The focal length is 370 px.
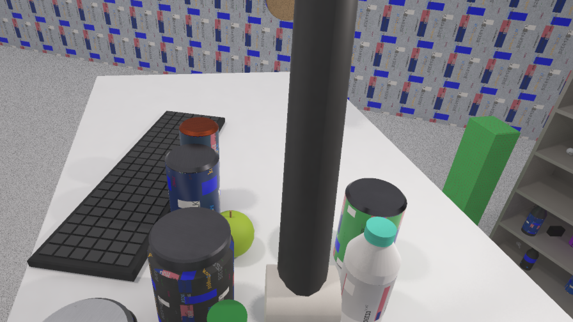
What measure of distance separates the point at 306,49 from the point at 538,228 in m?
1.813

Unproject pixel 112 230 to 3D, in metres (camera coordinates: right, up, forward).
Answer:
(-0.228, -0.092, 0.489)

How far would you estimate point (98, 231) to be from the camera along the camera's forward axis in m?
0.486

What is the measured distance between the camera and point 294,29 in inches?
9.75

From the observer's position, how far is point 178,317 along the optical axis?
0.360m

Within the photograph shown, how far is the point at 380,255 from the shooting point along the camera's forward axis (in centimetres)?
36.6

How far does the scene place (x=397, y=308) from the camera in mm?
442

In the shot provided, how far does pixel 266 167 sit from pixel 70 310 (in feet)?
1.383

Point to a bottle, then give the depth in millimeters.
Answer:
(369, 272), 367 millimeters

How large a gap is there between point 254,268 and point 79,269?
207 millimetres

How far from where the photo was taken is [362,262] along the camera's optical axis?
370 millimetres

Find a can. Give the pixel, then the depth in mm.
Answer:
(193,177), 444 mm

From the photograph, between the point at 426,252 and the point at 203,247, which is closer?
the point at 203,247

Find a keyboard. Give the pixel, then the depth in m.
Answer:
(118, 211), 0.522 m

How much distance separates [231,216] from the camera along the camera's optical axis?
0.469m

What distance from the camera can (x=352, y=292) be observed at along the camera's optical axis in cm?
39.1

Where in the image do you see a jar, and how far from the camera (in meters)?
(190, 263), 0.325 meters

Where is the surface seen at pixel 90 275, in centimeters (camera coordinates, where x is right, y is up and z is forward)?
(-23.4, -13.6, 44.5)

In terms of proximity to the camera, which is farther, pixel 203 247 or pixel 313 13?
pixel 203 247

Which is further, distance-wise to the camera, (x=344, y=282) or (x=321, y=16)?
(x=344, y=282)

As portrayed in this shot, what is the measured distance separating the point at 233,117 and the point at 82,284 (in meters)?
0.484
